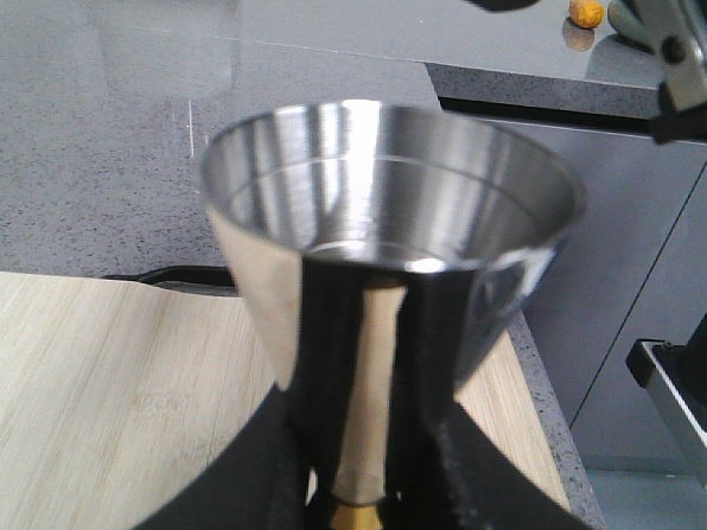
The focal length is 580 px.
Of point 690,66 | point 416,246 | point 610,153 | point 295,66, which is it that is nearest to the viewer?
point 690,66

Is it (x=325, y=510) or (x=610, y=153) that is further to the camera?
(x=610, y=153)

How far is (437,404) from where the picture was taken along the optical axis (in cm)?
7.6

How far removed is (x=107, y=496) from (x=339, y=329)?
16.8 centimetres

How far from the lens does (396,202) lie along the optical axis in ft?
0.374

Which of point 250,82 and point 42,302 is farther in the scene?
point 250,82

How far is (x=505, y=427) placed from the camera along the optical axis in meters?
0.238

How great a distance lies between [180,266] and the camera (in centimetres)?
30.9

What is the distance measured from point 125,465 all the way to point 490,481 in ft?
0.555

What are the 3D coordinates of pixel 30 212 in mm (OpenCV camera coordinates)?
(-188, -31, 346)

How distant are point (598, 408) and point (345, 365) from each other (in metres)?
1.176

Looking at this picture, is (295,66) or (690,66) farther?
(295,66)

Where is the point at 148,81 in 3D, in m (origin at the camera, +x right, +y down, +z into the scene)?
(-0.185, -0.166, 0.527)

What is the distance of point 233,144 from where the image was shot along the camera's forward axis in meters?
0.093

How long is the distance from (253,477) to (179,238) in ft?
0.947

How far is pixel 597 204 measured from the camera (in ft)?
2.721

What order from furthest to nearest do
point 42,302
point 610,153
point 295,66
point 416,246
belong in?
point 610,153 → point 295,66 → point 42,302 → point 416,246

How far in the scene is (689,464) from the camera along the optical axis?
0.404m

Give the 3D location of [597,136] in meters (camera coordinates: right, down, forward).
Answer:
(0.320, -0.169, 0.763)

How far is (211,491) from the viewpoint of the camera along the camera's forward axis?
0.067 meters

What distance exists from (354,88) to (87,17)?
0.319 m

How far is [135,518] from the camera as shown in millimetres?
192
